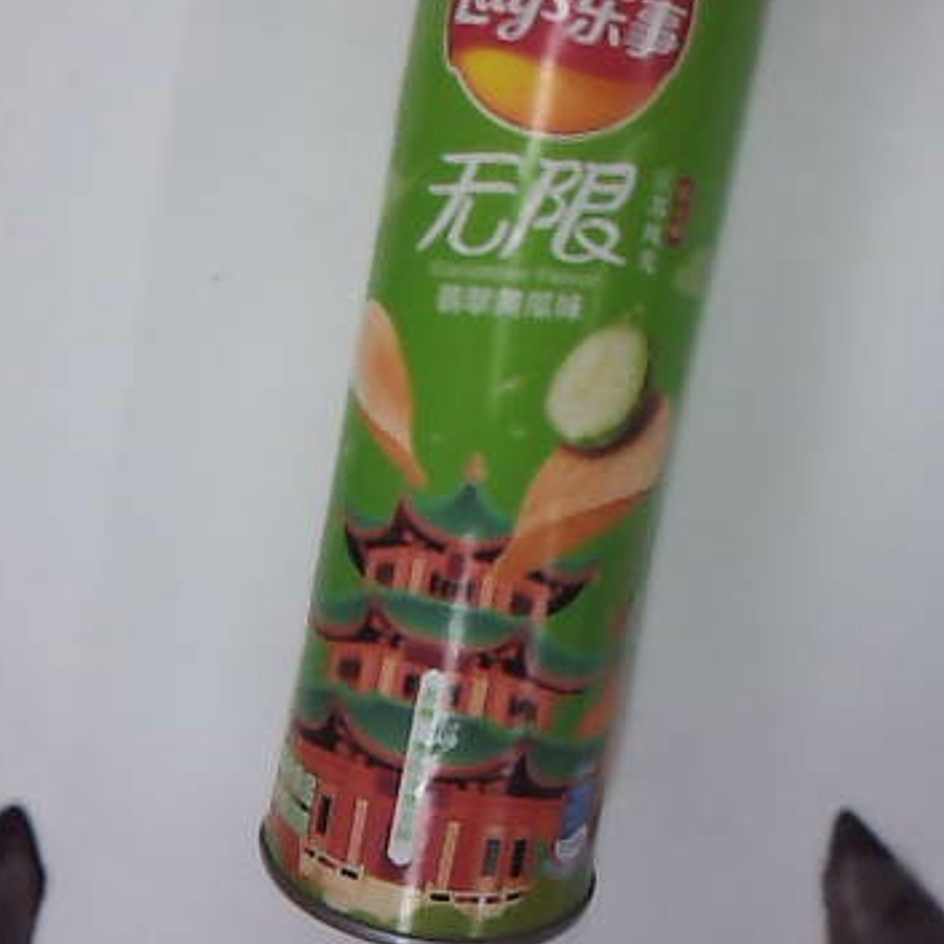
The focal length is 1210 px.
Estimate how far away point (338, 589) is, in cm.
22.8
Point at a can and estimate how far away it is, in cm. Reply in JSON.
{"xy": [533, 338], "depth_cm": 21.0}
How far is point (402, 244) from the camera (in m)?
0.220
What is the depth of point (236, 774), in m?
0.296
